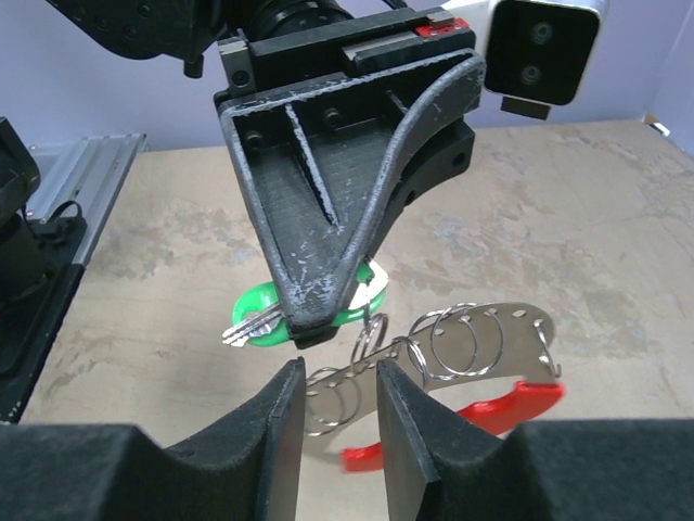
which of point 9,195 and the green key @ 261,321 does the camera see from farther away Point 9,195.
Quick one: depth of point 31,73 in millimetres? 580 mm.
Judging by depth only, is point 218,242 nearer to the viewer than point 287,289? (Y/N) N.
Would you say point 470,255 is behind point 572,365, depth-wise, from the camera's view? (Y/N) Y.
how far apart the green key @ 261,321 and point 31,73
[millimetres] 625 mm.
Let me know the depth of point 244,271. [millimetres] 445 mm.
